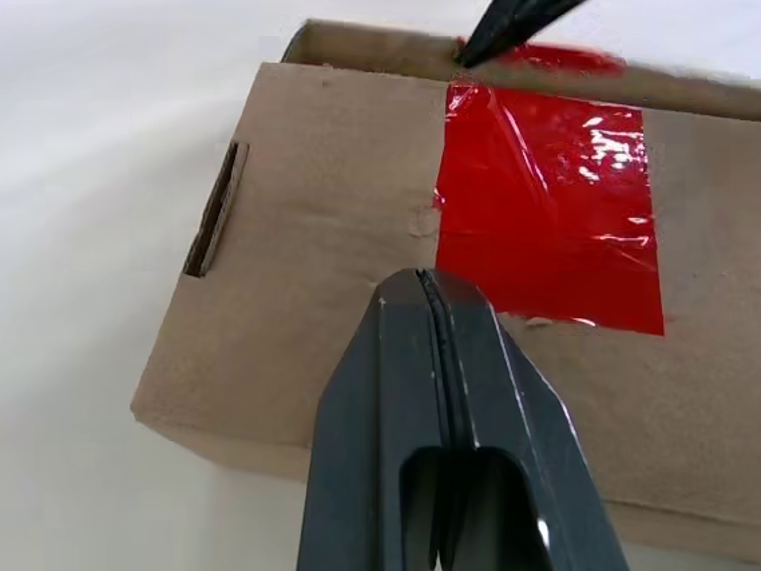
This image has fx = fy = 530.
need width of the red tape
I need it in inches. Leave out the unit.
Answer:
1.8
